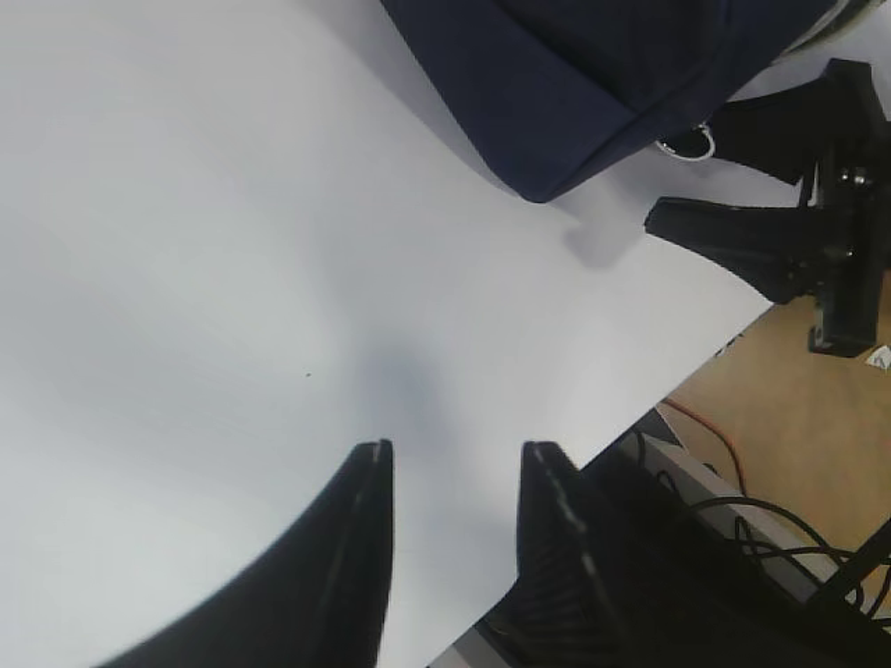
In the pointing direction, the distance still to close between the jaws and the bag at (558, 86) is 19.2 cm.
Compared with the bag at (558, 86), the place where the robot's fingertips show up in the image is lower.
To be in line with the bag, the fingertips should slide 4.2 cm right.
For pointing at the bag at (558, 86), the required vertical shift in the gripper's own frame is up.
